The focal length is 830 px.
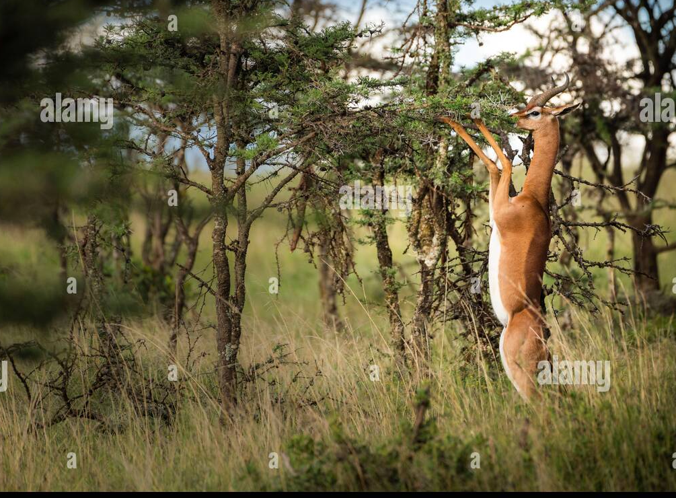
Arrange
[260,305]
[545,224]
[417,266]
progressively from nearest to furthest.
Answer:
[545,224] < [417,266] < [260,305]

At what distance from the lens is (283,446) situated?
5452 mm

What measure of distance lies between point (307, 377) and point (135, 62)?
3099 millimetres

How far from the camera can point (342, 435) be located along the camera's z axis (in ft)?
17.1

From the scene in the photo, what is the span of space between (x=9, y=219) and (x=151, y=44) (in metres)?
2.81

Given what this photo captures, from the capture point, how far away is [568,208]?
12914 millimetres

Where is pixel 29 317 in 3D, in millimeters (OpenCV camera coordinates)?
(-1667, 372, 4563)

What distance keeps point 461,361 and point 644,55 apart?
910cm

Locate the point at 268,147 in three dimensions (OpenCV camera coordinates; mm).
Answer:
(-514, -753, 6151)

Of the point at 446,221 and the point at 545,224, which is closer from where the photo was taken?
the point at 545,224

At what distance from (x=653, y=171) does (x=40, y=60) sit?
11.9 m

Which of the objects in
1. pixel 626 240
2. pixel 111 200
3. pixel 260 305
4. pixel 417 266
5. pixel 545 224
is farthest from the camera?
pixel 626 240

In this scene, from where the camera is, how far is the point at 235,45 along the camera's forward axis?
6.76 metres

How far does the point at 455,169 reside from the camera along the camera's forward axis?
25.5 feet

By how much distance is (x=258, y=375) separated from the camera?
7439 mm

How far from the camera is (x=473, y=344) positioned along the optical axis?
7.52 m

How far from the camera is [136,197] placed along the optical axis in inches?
192

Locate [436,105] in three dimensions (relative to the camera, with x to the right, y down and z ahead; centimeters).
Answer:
(75, -110, 625)

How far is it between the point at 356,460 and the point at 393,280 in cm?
318

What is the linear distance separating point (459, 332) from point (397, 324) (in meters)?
1.01

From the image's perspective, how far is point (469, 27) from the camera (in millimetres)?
7837
